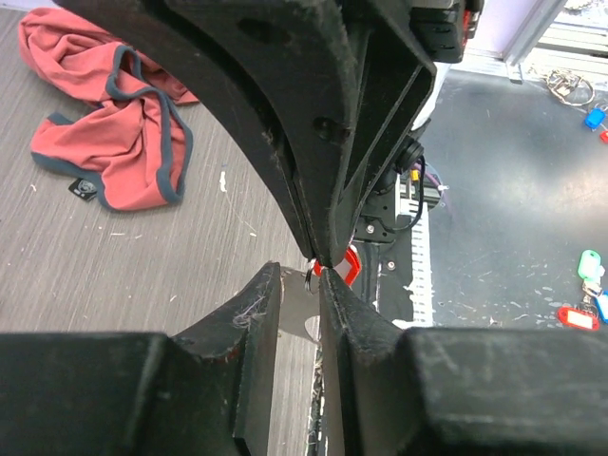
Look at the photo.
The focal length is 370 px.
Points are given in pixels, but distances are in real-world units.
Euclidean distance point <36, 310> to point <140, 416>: 49 cm
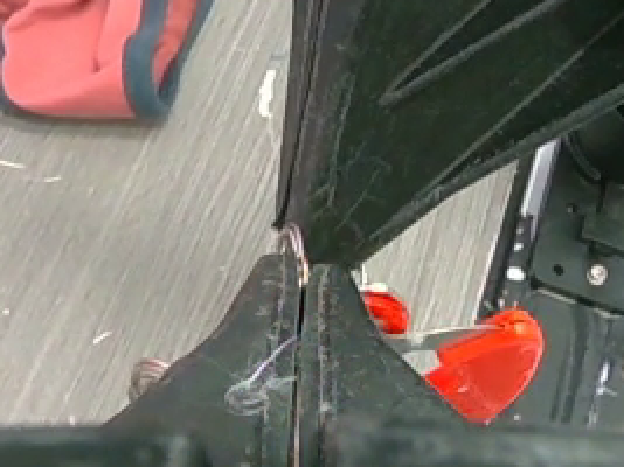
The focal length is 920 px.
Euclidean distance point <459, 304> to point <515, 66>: 34 cm
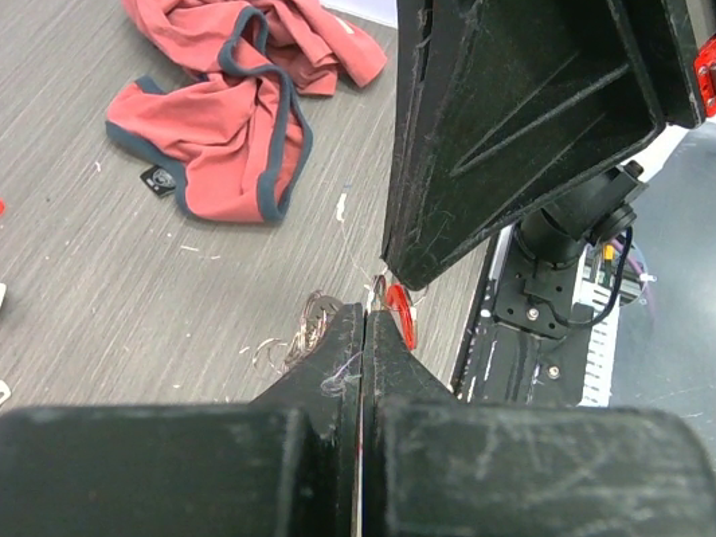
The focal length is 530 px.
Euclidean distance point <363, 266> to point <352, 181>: 10 cm
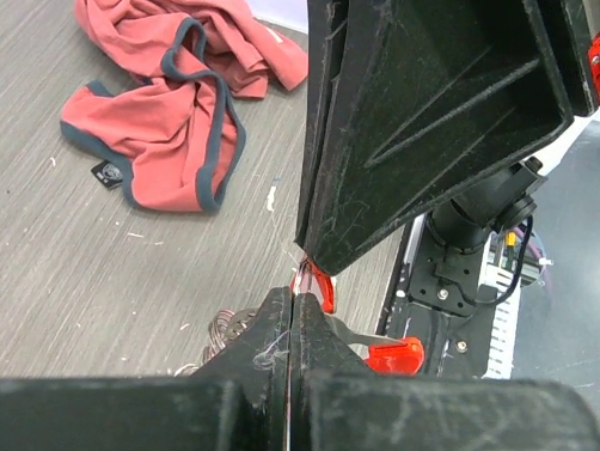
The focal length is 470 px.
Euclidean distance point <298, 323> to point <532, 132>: 8 cm
